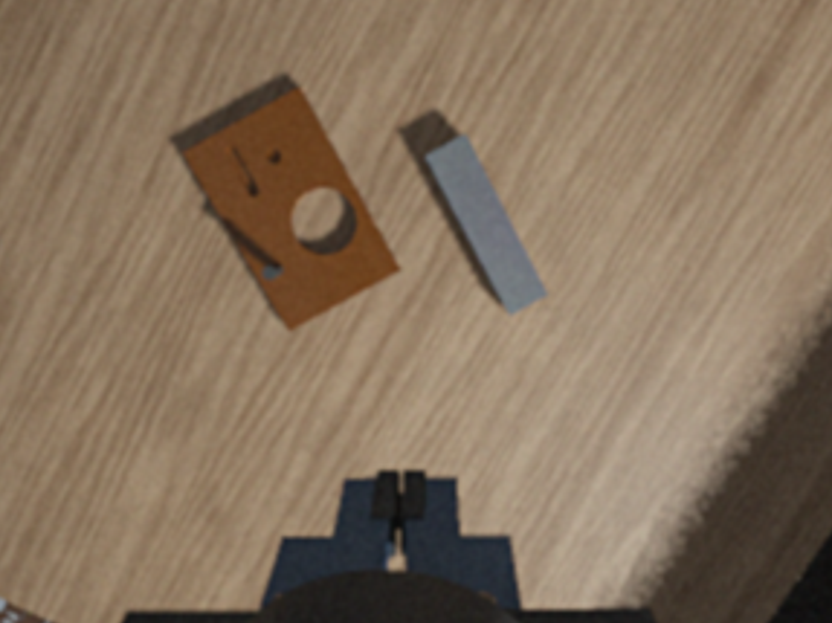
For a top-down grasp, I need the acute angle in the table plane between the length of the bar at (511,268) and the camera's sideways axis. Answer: 61 deg.
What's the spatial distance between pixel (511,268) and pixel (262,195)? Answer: 13.9 cm.
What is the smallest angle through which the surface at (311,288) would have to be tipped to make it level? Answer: 0 deg.
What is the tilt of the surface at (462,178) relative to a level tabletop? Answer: 1 deg.
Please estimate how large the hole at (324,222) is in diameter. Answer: 3.6 cm.
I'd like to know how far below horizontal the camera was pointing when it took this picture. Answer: 81 deg.
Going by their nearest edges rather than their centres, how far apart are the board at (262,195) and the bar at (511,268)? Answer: 4.0 cm.
